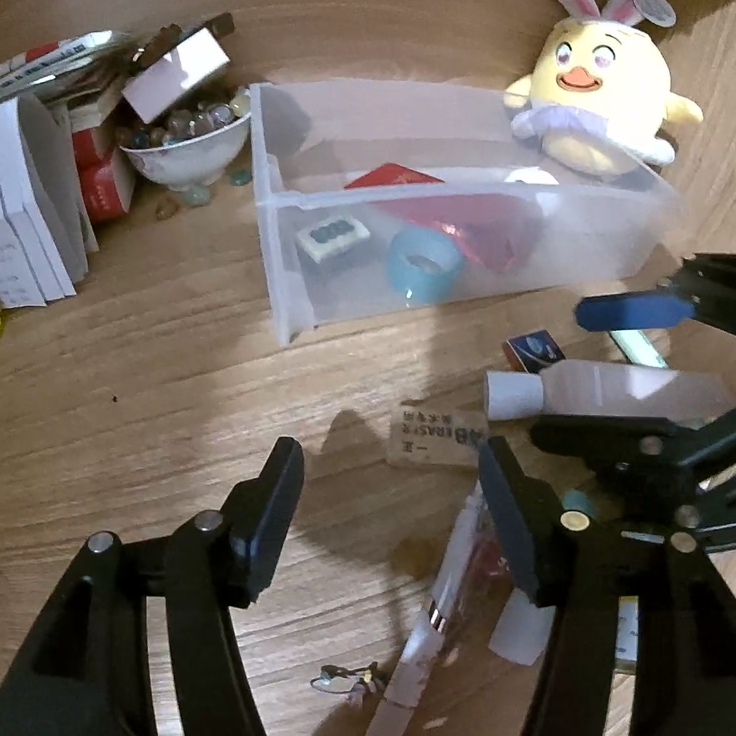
Camera distance of the yellow chick plush? (in mm) Roughly is fine. Return JSON.
Answer:
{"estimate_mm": 247}
I'd like to know the distance between the yellow chick plush at (598, 65) and the small eraser at (331, 237). (in mm) Roughly is fine. Return JSON.
Answer:
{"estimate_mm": 321}
What would the small eraser at (331, 237) measure tip to tip? (in mm) Roughly is fine. Return JSON.
Answer:
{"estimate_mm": 23}
